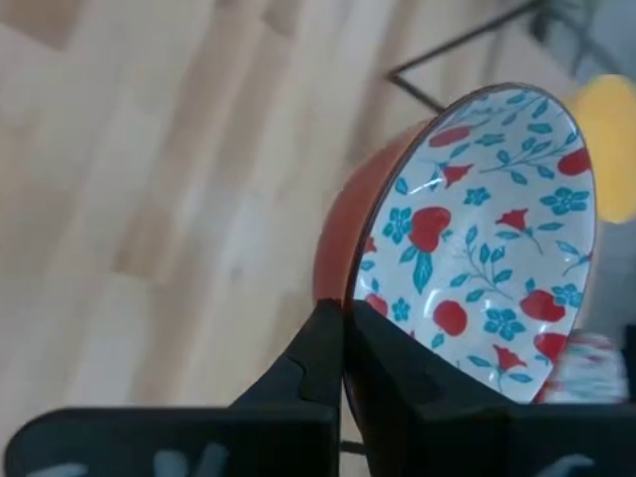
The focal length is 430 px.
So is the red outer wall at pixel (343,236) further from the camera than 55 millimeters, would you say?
yes
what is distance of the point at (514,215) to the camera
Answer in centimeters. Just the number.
16.3
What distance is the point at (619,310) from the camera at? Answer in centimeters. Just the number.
227.0
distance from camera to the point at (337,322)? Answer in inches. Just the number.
3.6
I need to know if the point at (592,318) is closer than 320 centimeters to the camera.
yes
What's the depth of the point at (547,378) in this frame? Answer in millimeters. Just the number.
164
